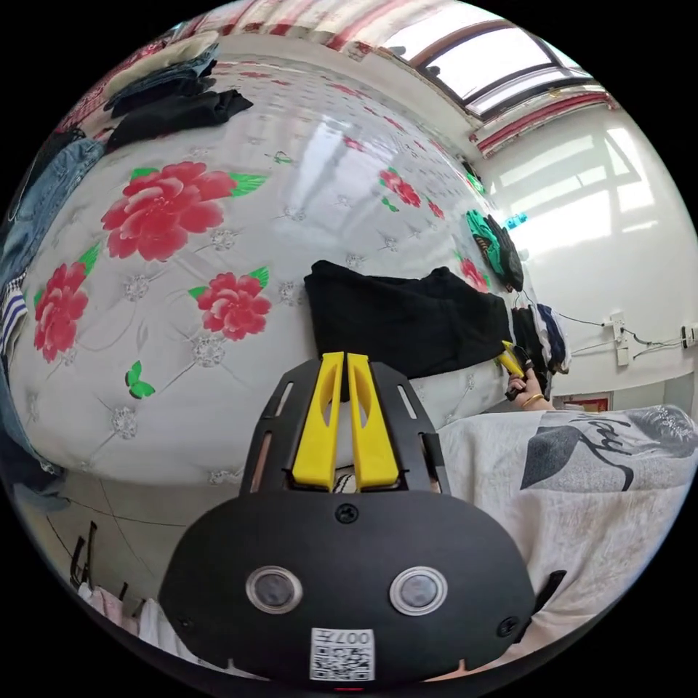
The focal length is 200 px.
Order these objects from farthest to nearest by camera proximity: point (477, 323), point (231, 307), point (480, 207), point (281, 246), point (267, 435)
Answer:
point (480, 207) → point (477, 323) → point (281, 246) → point (231, 307) → point (267, 435)

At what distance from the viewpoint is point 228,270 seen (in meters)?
0.21

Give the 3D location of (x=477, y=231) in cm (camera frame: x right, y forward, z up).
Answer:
(54.2, 68.8, 53.1)

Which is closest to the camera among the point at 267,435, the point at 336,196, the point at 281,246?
the point at 267,435

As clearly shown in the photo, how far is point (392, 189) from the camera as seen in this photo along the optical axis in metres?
0.44

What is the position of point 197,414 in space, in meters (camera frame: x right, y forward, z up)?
(-0.161, 0.171, -0.062)

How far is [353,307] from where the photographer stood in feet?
0.90

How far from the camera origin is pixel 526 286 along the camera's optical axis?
3.520 ft

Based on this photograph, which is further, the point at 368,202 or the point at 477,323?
the point at 477,323

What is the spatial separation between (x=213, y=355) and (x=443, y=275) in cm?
44.7

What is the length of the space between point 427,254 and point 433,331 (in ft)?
0.73

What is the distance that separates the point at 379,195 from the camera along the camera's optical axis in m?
0.40

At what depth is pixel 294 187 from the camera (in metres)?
0.28

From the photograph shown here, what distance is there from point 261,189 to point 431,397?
0.46m

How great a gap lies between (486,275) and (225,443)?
0.94 meters

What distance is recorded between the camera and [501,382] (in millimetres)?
585

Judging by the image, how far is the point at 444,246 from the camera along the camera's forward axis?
51.5cm

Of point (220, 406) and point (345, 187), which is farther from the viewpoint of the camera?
point (345, 187)

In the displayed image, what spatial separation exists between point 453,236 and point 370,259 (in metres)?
0.46

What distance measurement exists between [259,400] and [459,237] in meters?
0.79

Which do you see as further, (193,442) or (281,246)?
(281,246)

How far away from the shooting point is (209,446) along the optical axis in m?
0.17

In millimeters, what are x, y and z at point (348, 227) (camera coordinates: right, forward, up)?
(-6, 322, 226)
